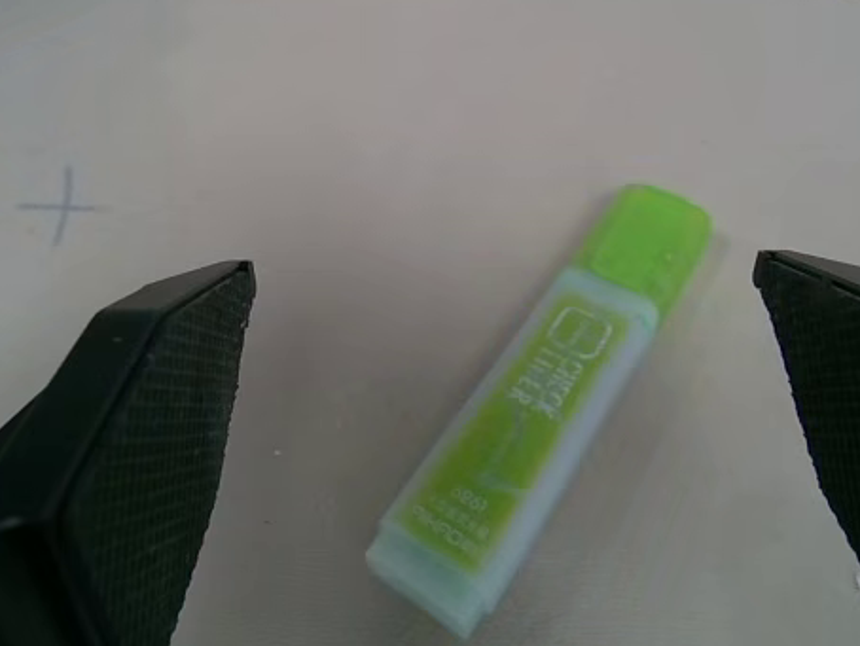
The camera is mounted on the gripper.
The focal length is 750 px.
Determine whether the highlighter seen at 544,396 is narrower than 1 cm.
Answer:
Nope
